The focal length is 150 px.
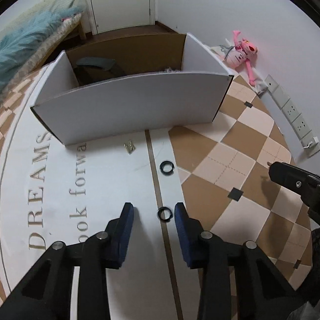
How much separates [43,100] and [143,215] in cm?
14.4

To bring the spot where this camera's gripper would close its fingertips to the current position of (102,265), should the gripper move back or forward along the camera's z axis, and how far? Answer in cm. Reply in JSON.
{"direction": "back", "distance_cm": 7.6}

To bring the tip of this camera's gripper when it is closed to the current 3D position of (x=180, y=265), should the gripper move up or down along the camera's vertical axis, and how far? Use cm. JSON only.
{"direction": "down", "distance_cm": 4.8}

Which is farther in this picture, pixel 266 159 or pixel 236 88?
pixel 236 88

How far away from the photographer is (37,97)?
94 mm

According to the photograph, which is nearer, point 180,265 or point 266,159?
point 180,265

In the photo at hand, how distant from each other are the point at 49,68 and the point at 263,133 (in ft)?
1.534

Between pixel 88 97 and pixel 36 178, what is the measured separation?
117 mm

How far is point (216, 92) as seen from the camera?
12.6cm

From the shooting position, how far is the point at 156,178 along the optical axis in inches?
5.51

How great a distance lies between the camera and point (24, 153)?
14.6 cm

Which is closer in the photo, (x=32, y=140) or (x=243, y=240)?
(x=243, y=240)

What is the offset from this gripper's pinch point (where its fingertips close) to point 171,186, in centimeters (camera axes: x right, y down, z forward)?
(1.6, -1.7, 0.8)

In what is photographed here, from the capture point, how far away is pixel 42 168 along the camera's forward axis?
0.455 ft

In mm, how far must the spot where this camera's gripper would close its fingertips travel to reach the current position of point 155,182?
23

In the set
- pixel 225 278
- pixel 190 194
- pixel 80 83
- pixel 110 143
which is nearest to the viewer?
pixel 225 278

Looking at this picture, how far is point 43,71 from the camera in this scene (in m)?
0.246

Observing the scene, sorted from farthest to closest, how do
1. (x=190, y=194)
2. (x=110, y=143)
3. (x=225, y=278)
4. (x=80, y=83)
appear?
(x=80, y=83), (x=110, y=143), (x=190, y=194), (x=225, y=278)

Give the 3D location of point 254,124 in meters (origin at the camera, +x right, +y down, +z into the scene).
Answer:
(0.131, -0.051, 0.177)

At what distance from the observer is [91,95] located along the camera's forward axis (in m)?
0.102

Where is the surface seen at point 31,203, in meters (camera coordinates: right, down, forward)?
(-0.145, 0.048, 0.120)

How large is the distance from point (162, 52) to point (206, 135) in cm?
14.0

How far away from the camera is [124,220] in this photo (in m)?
0.094

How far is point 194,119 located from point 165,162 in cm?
5.9

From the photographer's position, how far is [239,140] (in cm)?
16.3

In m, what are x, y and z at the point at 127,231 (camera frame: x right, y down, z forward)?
(-0.021, 0.048, 0.091)

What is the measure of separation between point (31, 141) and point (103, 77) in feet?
0.473
